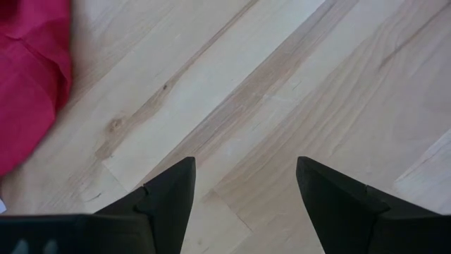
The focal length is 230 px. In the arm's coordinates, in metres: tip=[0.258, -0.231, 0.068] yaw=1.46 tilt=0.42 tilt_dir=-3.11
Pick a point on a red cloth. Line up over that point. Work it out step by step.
Red cloth: at (35, 20)
Spot straight below the gripper: (246, 158)
Error right in the image ≈ -0.173 m
Error up in the image ≈ 0.115 m
Image right, in the arm's axes = (cos(yaw), sin(yaw)) = (cos(1.46), sin(1.46)) = (0.111, 0.994)
Image up, in the arm's axes = (-sin(yaw), cos(yaw)) = (-0.994, 0.111)
Move = error right · image right + error up · image up = -0.173 · (0.111, 0.994) + 0.115 · (-0.994, 0.111) = (-0.134, -0.159) m
Goal = tip + move = (0.258, -0.231) + (-0.134, -0.159) = (0.124, -0.390) m
Length of the move = √((-0.134)² + (-0.159)²) = 0.208 m
Lined up before the move (within 0.02 m)? 0.208 ≥ 0.02, so no
